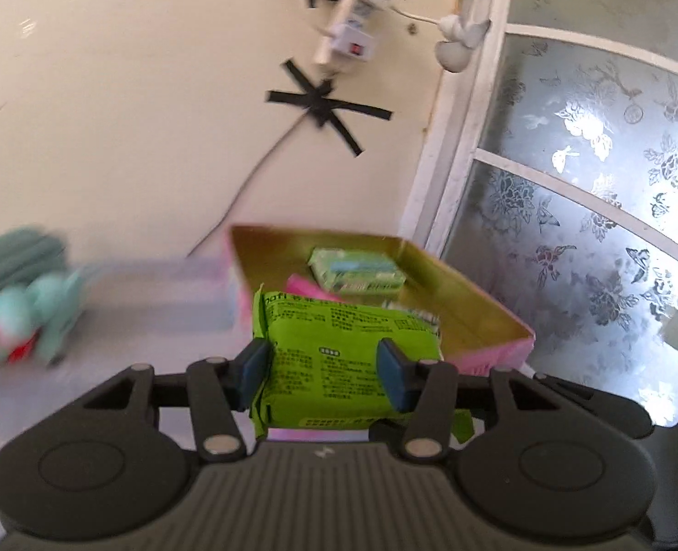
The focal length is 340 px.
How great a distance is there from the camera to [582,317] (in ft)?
1.413

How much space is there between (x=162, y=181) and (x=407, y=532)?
17.90 inches

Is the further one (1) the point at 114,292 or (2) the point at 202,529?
(1) the point at 114,292

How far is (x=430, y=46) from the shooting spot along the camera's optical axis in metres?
0.502

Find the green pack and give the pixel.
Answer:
(344, 352)

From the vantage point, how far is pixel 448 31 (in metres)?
0.356

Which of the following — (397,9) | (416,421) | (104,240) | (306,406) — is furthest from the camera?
(397,9)

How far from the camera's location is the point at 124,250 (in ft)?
1.324

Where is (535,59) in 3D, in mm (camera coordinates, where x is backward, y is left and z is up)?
(-440, -352, 379)

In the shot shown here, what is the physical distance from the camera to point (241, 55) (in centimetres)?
36.0

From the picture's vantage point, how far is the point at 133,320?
1.014 ft

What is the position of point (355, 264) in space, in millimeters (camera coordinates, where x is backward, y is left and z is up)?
(-495, -24, 17)

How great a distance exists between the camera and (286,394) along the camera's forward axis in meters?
0.123

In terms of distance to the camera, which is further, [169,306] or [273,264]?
[273,264]

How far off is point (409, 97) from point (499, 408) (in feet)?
1.908

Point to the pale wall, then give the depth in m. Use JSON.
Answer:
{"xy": [125, 110], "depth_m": 0.316}

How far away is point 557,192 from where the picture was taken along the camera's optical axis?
1.500ft

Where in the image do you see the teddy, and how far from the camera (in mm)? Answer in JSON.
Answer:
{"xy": [32, 311], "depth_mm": 180}

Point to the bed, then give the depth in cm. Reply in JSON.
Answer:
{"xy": [101, 362], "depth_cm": 24.5}

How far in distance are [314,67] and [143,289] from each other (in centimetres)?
37.5

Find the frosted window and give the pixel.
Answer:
(582, 230)

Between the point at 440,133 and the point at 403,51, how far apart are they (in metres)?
0.167
